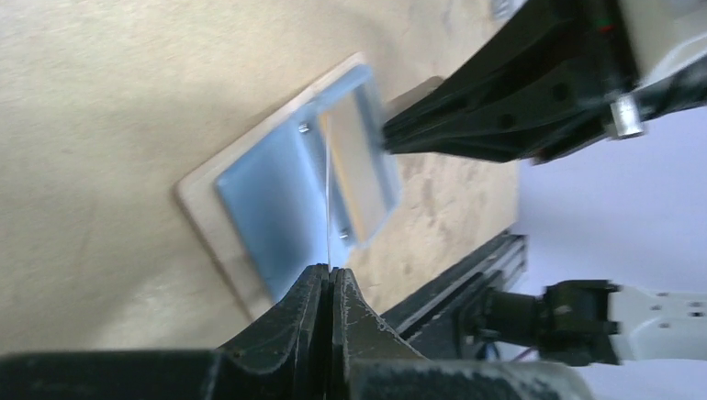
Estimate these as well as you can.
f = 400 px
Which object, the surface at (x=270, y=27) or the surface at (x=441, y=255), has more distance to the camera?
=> the surface at (x=441, y=255)
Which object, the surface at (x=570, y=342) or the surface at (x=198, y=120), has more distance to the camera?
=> the surface at (x=570, y=342)
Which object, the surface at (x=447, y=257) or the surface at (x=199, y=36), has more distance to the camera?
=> the surface at (x=447, y=257)
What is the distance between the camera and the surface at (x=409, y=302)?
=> around 34.0cm
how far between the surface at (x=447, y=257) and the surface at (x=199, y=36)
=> around 32.7cm
